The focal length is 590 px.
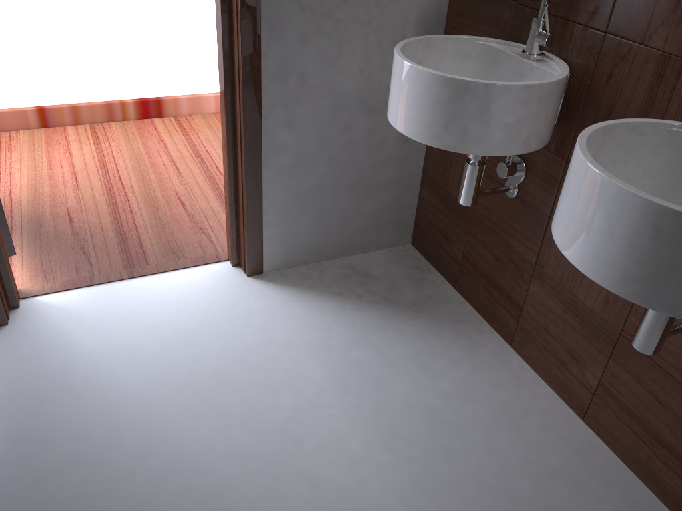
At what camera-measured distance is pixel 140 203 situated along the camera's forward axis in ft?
8.02

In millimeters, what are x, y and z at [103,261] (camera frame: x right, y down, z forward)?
(-838, 22, 2086)

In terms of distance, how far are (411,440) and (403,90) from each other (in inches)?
34.6

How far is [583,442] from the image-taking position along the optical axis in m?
1.56

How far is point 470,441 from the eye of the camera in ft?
5.05

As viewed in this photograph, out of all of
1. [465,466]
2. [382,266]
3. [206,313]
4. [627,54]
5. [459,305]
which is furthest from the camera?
[382,266]

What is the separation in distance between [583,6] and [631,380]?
0.90 metres

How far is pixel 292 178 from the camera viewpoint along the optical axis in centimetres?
194

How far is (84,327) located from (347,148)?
3.28 ft

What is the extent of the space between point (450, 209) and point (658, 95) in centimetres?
86

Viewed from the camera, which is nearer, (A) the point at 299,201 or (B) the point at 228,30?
(B) the point at 228,30

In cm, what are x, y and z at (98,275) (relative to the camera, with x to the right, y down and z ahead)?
(-83, 7, 202)

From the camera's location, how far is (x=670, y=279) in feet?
2.81

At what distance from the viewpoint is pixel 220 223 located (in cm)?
235

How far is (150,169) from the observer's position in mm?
2707

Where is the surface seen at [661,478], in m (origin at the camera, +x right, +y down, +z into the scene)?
(0.77, 0.53, 1.41)

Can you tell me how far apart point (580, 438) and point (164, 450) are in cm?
108

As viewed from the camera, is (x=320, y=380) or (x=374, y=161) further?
(x=374, y=161)

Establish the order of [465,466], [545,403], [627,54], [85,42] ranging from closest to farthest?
[627,54] → [465,466] → [545,403] → [85,42]

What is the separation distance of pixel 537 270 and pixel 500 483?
591 mm

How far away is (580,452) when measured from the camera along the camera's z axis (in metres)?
1.53

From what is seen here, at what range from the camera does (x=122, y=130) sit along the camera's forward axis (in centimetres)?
305

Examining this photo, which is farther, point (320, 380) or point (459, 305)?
point (459, 305)
